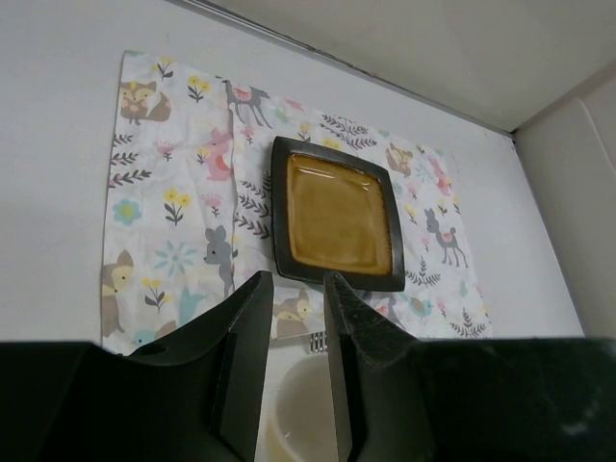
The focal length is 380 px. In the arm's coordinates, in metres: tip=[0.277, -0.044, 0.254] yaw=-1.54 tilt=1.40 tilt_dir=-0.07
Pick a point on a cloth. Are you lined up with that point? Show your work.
Cloth: pixel (189, 220)
Where the gripper would land if lowered straight down: (169, 364)
Offset right in the picture ≈ -0.004 m
Offset up in the picture ≈ 0.146 m
Picture right, in the arm's axes = (cos(yaw), sin(yaw)) = (cos(-1.54), sin(-1.54)) = (0.031, -1.000)
Picture up, in the arm's axes = (-sin(yaw), cos(yaw)) = (1.000, 0.031)
Move = offset right × picture right + offset up × picture up = -0.004 × (0.031, -1.000) + 0.146 × (1.000, 0.031) = (0.146, 0.009) m
Goal = tip + move = (0.277, -0.044) + (0.146, 0.009) = (0.423, -0.035) m
Distance to move = √(0.146² + 0.009²) = 0.146 m
Lined up (within 0.02 m)? 0.146 ≥ 0.02, so no
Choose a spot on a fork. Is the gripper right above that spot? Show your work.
Fork: pixel (318, 339)
Where the gripper would land if lowered straight down: (169, 364)
Offset right in the picture ≈ 0.157 m
Offset up in the picture ≈ 0.039 m
Picture right, in the arm's axes = (cos(yaw), sin(yaw)) = (cos(-1.54), sin(-1.54)) = (0.031, -1.000)
Picture up, in the arm's axes = (-sin(yaw), cos(yaw)) = (1.000, 0.031)
Move = offset right × picture right + offset up × picture up = 0.157 × (0.031, -1.000) + 0.039 × (1.000, 0.031) = (0.044, -0.156) m
Goal = tip + move = (0.277, -0.044) + (0.044, -0.156) = (0.321, -0.200) m
Distance to move = √(0.044² + (-0.156)²) = 0.162 m
Lined up (within 0.02 m)? 0.162 ≥ 0.02, so no
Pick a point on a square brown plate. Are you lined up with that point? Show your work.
Square brown plate: pixel (334, 212)
Where the gripper would land if lowered straight down: (169, 364)
Offset right in the picture ≈ 0.181 m
Offset up in the picture ≈ 0.209 m
Picture right, in the arm's axes = (cos(yaw), sin(yaw)) = (cos(-1.54), sin(-1.54)) = (0.031, -1.000)
Picture up, in the arm's axes = (-sin(yaw), cos(yaw)) = (1.000, 0.031)
Move = offset right × picture right + offset up × picture up = 0.181 × (0.031, -1.000) + 0.209 × (1.000, 0.031) = (0.215, -0.175) m
Goal = tip + move = (0.277, -0.044) + (0.215, -0.175) = (0.492, -0.219) m
Distance to move = √(0.215² + (-0.175)²) = 0.277 m
Lined up (within 0.02 m)? 0.277 ≥ 0.02, so no
